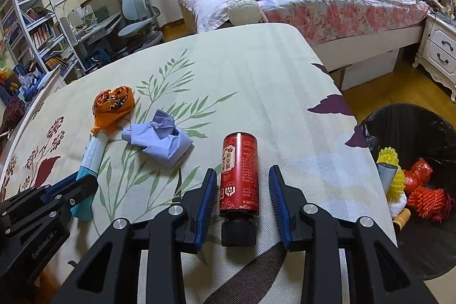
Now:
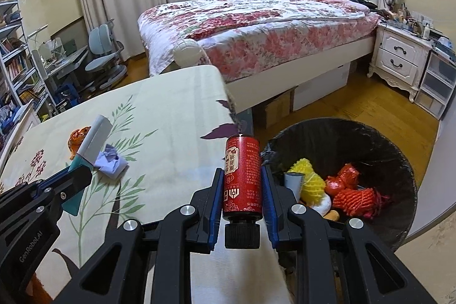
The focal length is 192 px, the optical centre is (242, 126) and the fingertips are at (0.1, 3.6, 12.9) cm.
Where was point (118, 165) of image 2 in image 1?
[178, 144]
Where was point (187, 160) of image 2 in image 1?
[293, 142]
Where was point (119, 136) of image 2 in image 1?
[173, 100]
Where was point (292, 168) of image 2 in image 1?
[378, 157]
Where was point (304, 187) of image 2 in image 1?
[391, 182]
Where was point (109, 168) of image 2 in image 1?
[163, 148]
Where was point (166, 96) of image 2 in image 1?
[237, 51]
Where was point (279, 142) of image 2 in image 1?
[371, 126]
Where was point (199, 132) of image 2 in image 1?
[302, 101]
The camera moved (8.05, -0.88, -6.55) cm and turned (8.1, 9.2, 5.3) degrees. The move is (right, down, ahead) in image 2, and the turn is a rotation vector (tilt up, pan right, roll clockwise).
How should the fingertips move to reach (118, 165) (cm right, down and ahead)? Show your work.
Same point in image 1: (178, 144)
Lens distortion: too large to triangulate
Estimated depth ≈ 18.8 cm
Right of the camera ≈ -14.6 cm
Down from the camera ≈ 4.5 cm
Offset = (right, down, depth) - fingertips = (-14.6, 4.5, 18.8) - (0.1, 3.6, 12.9) = (-14.7, 0.9, 5.9) cm
Between the fingers? no
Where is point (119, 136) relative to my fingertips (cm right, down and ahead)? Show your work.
Same point in image 1: (173, 100)
Lens distortion: too large to triangulate
Estimated depth ≈ 24.5 cm
Right of the camera ≈ -18.5 cm
Down from the camera ≈ 1.5 cm
Offset = (right, down, depth) - fingertips = (-18.5, 1.5, 24.5) - (0.1, 3.6, 12.9) = (-18.6, -2.1, 11.6) cm
Between the fingers? no
